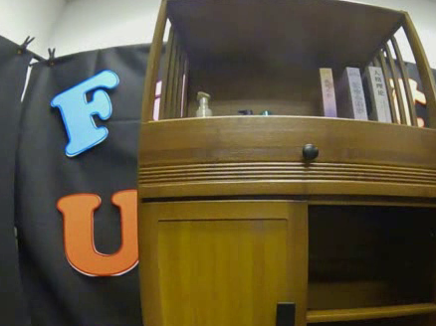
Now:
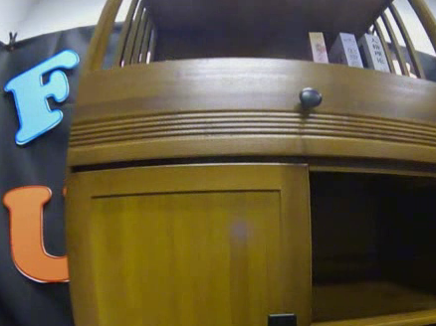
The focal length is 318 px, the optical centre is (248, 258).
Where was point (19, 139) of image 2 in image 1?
[69, 152]
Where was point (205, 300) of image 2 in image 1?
[235, 292]
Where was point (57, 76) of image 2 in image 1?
[99, 94]
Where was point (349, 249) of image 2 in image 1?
[351, 254]
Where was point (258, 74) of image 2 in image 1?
[274, 128]
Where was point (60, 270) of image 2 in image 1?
[109, 266]
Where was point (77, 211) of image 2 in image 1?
[147, 229]
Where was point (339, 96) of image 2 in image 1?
[333, 147]
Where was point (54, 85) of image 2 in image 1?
[97, 104]
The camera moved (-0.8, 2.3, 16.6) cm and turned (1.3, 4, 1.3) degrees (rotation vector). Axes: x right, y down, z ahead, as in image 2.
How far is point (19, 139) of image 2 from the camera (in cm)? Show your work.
Match in image 1: (69, 152)
Lens distortion: too large to triangulate
Depth ≈ 66.3 cm
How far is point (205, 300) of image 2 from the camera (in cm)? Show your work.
Match in image 1: (235, 292)
Lens distortion: too large to triangulate
Depth ≈ 32.8 cm
